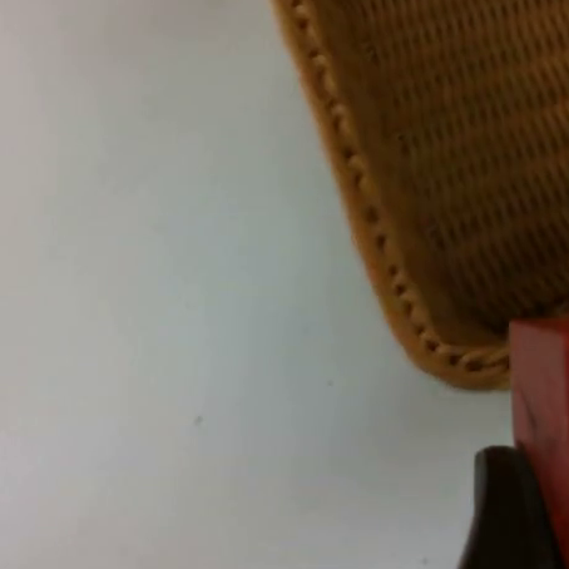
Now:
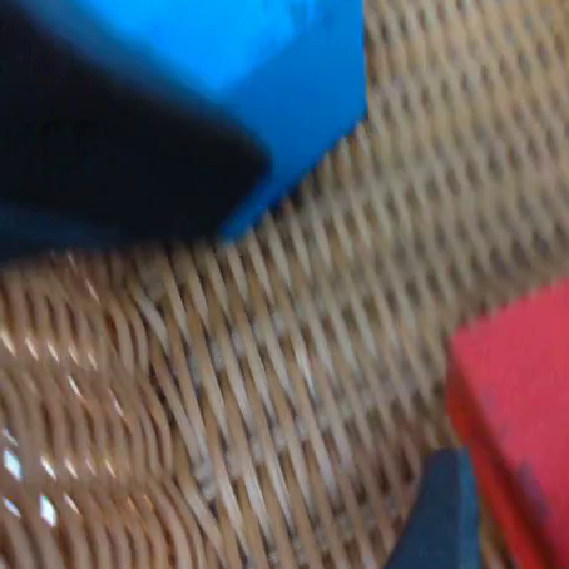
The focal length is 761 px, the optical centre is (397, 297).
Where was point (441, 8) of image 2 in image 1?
out of view
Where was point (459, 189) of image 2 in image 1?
[528, 3]
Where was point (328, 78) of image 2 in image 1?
out of view
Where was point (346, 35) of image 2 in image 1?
out of view
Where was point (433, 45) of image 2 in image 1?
out of view
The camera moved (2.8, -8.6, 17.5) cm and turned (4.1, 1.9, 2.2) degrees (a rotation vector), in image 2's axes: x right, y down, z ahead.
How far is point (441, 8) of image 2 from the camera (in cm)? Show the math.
In image 1: out of view, so can't triangulate
Depth by eye: about 21.3 cm
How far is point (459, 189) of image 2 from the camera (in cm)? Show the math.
In image 1: (528, 3)
Lens distortion: small
Corrected for the turn = (528, 3) rotated by (-4.1, -1.9, -2.2) degrees = (489, 61)
Disparity in y = 61 - 189 = -128 px
Pixels from centre = 61 - 297 = -236 px
Depth = (focal length * move down - pixels from centre * move ahead) / disparity = (761 * (-8.6) - (-236) * 17.5) / (-128) = (-6544.6 - (-4130)) / (-128) = -2414.6 / (-128) = 18.9 cm
